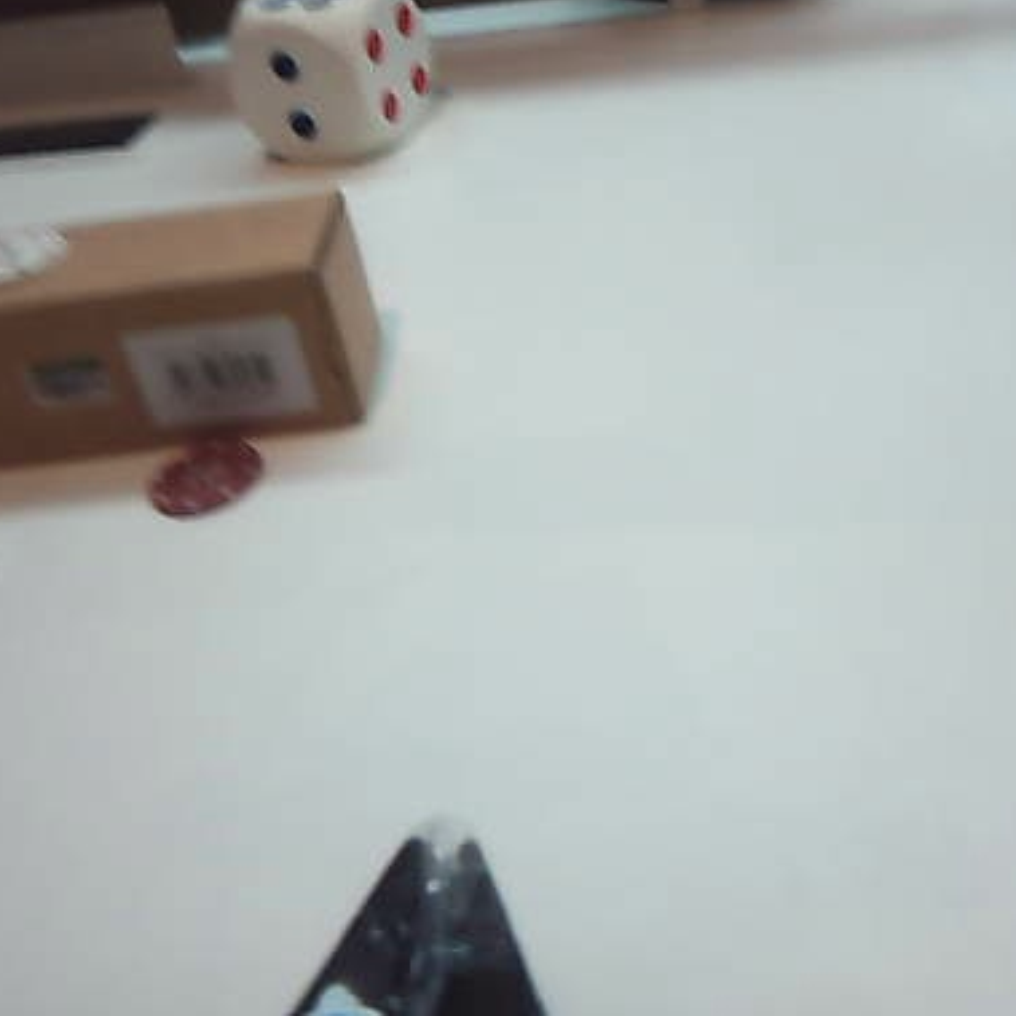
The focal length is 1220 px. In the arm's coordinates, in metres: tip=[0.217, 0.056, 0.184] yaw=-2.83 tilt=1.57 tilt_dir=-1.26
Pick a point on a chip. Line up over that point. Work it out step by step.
Chip: at (205, 478)
Spot straight below the gripper: below the image
Offset right in the image: about -0.147 m
Offset up in the image: about 0.276 m
Image right, in the arm's axes = (cos(yaw), sin(yaw)) = (cos(-2.83), sin(-2.83)) = (-0.952, -0.307)
Image up, in the arm's axes = (-sin(yaw), cos(yaw)) = (0.307, -0.952)
Move = offset right * image right + offset up * image up = -0.147 * (-0.952, -0.307) + 0.276 * (0.307, -0.952) = (0.225, -0.218) m
Target = tip + move = (0.217, 0.056) + (0.225, -0.218) = (0.442, -0.162) m
Distance to move = sqrt(0.225^2 + (-0.218)^2) = 0.313 m
Lined up before the move (within 0.02 m)? 0.313 >= 0.02, so no
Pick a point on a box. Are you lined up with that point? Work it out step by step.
Box: at (6, 376)
Spot straight below the gripper: below the image
Offset right in the image: about -0.212 m
Offset up in the image: about 0.297 m
Image right, in the arm's axes = (cos(yaw), sin(yaw)) = (cos(-2.83), sin(-2.83)) = (-0.952, -0.307)
Image up, in the arm's axes = (-sin(yaw), cos(yaw)) = (0.307, -0.952)
Move = offset right * image right + offset up * image up = -0.212 * (-0.952, -0.307) + 0.297 * (0.307, -0.952) = (0.293, -0.218) m
Target = tip + move = (0.217, 0.056) + (0.293, -0.218) = (0.510, -0.162) m
Distance to move = sqrt(0.293^2 + (-0.218)^2) = 0.365 m
Lined up (within 0.02 m)? 0.365 >= 0.02, so no
